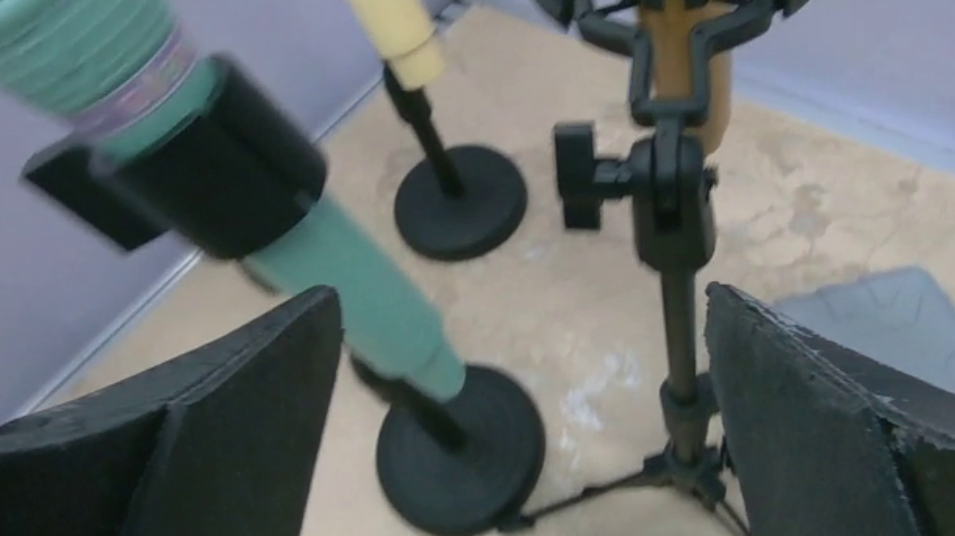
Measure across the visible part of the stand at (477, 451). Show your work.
Physical size ≈ 10.8 cm
Opposite edges: (377, 447), (544, 455)
Size in the image = √((544 − 377)² + (455 − 447)²) = 167 px
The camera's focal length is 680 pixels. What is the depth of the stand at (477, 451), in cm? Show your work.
Depth = focal length × physical size / size in the image = 680 × 10.8 / 167 = 44.0 cm
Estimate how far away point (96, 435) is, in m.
0.066
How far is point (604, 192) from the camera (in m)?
0.157
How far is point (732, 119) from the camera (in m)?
0.542
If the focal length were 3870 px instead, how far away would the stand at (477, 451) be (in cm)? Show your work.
Depth = focal length × physical size / size in the image = 3870 × 10.8 / 167 = 250.3 cm
